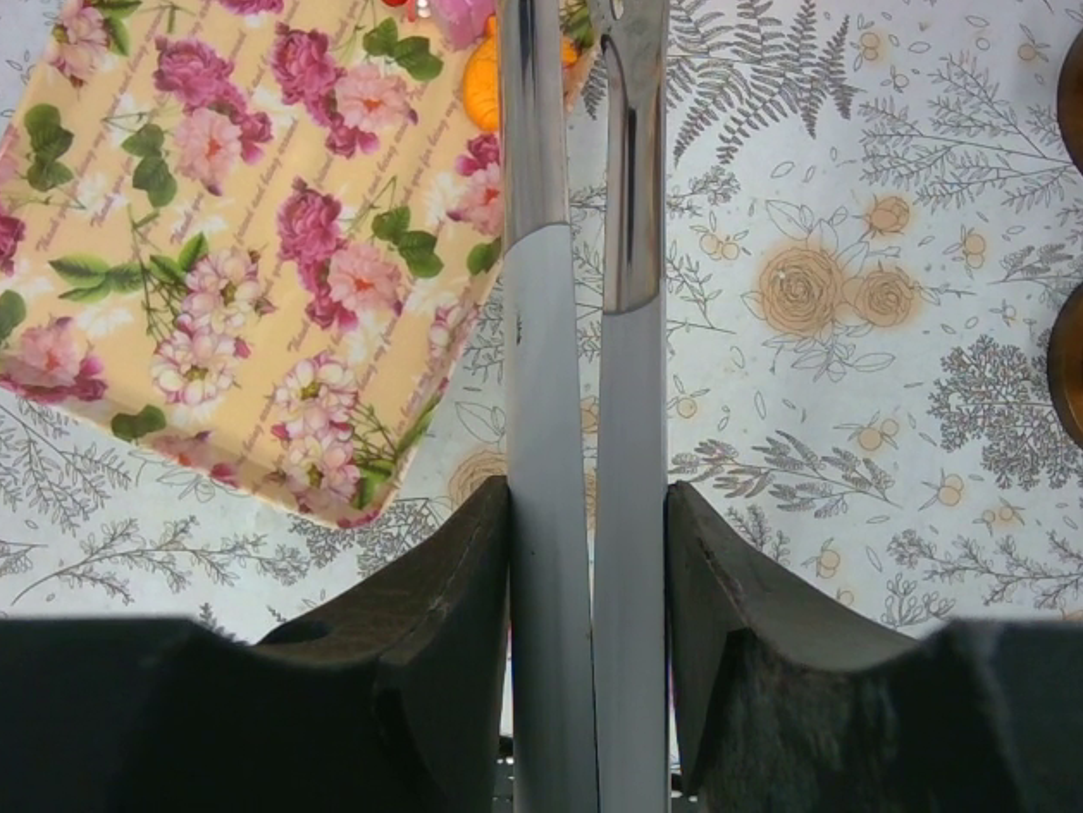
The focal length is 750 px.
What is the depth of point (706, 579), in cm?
9.5
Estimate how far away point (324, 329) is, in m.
0.333
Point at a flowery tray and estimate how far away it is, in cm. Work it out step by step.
Position in the image: (219, 271)
Edge pixels: (17, 109), (474, 316)
Apparent span = √((474 - 17)² + (316 - 109)²) = 502 px
Real span ≈ 21.2 cm
Distance from the camera = focal length × real span / apparent span = 750 × 21.2 / 502 = 31.7 cm
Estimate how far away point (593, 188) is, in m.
0.344
